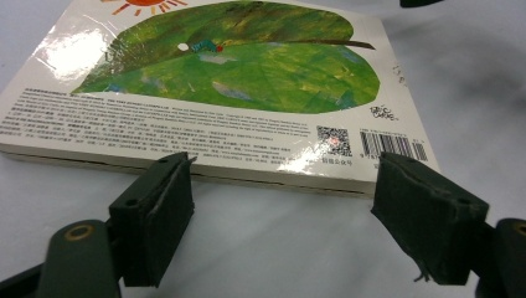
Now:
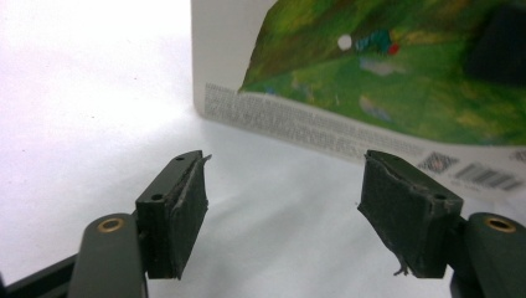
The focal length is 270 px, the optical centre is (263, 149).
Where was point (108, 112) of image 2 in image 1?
out of view
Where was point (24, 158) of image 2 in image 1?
out of view
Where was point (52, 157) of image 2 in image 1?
out of view
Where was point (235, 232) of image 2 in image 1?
hidden
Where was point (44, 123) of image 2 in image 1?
out of view
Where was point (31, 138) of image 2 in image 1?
out of view
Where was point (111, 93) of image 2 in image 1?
out of view
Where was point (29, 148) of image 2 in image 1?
out of view
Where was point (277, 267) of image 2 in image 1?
out of view
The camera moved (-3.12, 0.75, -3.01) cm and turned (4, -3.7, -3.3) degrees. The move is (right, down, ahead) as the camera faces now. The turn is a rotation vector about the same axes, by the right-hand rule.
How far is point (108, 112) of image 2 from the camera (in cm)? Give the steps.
Match in image 1: out of view, so can't triangulate
Depth by eye: about 14.4 cm
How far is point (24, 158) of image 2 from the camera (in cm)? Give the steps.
Match in image 1: out of view, so can't triangulate
Depth by eye: about 12.1 cm
